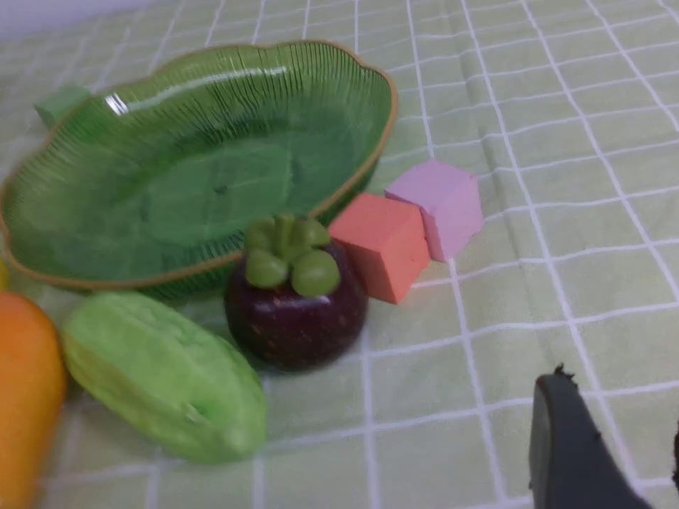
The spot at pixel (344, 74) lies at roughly 45 centimetres from the camera.
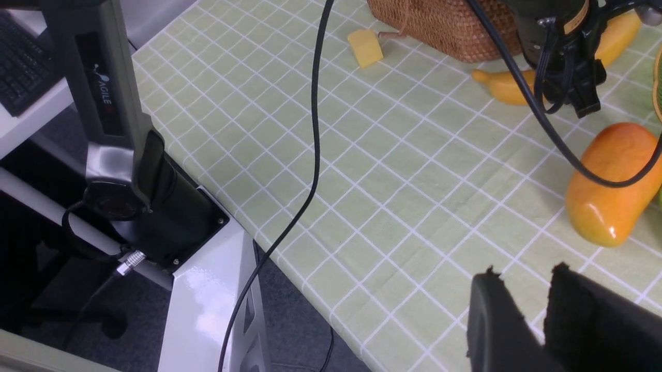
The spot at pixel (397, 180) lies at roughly 54 centimetres from the camera.
